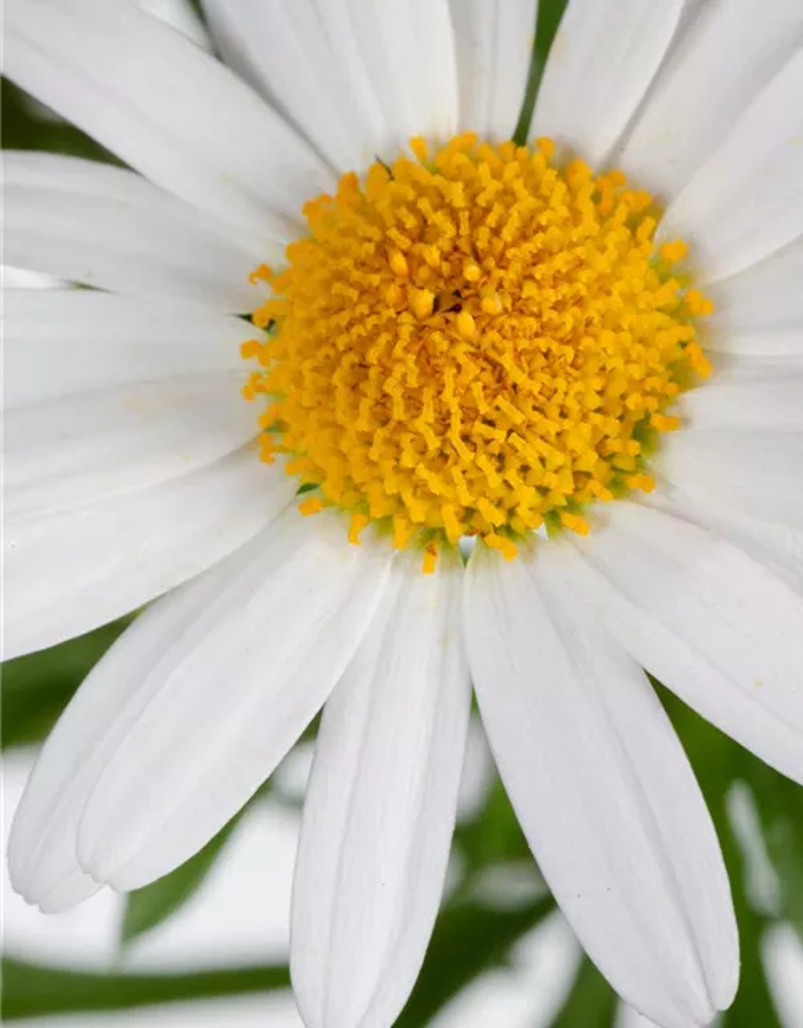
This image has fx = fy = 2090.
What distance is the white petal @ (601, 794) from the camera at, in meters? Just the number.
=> 0.082
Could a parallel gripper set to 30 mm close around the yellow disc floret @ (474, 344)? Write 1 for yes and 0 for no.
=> 1
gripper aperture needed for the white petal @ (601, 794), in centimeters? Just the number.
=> 0.7
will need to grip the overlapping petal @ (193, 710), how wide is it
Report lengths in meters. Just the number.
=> 0.008
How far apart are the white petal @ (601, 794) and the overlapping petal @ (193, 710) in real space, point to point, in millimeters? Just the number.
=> 17
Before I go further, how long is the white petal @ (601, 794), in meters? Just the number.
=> 0.020
